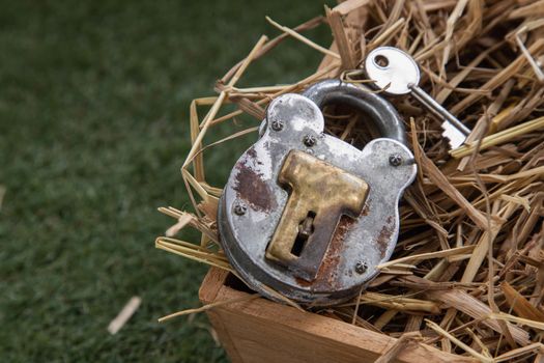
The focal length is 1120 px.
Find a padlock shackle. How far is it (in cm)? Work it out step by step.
Position in the image: (360, 104)
Edges: (314, 84), (405, 131)
Size in the image = √((405 − 314)² + (131 − 84)²) = 102 px
Physical size ≈ 4.5 cm
Distance = focal length × physical size / size in the image = 1120 × 4.5 / 102 = 49.4 cm
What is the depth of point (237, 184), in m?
0.47
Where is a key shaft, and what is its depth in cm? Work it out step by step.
Position in the image: (437, 108)
Edges: (408, 85), (468, 134)
Size in the image = √((468 − 408)² + (134 − 85)²) = 77 px
Physical size ≈ 3.5 cm
Distance = focal length × physical size / size in the image = 1120 × 3.5 / 77 = 50.9 cm
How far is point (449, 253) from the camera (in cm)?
47.7
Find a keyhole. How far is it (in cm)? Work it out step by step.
Position in the image: (304, 233)
Edges: (295, 255), (312, 212)
Size in the image = √((312 − 295)² + (255 − 212)²) = 46 px
Physical size ≈ 1.9 cm
Distance = focal length × physical size / size in the image = 1120 × 1.9 / 46 = 46.3 cm
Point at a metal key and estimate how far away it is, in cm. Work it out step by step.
Position in the image: (407, 81)
Edges: (372, 51), (465, 139)
Size in the image = √((465 − 372)² + (139 − 51)²) = 128 px
Physical size ≈ 5.8 cm
Distance = focal length × physical size / size in the image = 1120 × 5.8 / 128 = 50.8 cm
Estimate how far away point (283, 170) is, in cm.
46.8
